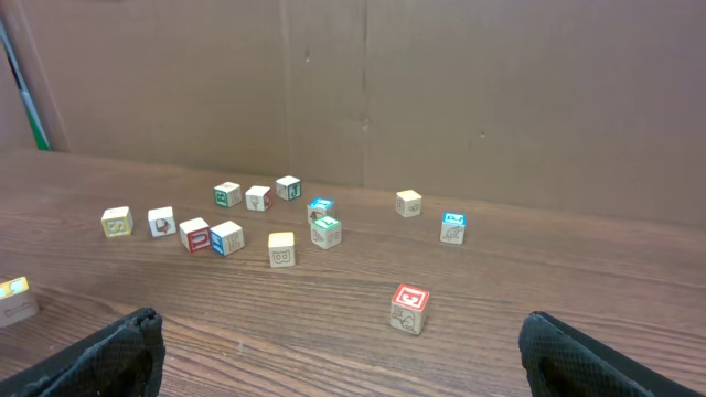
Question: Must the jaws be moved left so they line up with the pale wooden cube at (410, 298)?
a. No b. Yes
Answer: a. No

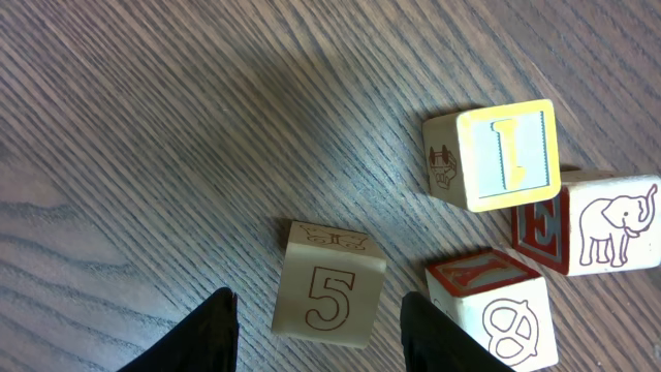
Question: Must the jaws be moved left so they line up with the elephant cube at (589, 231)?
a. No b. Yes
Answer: a. No

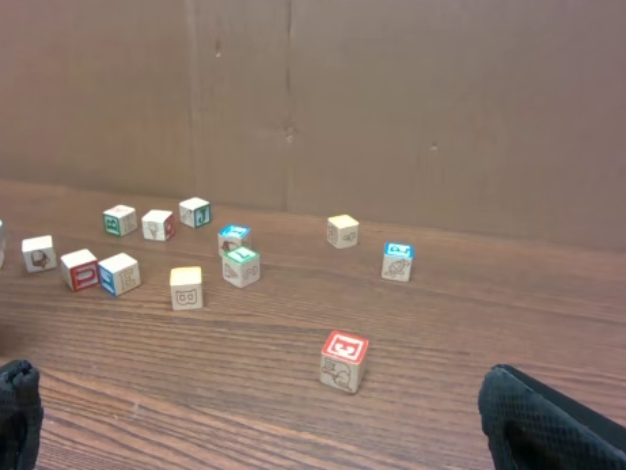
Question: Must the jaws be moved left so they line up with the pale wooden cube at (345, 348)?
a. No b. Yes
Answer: a. No

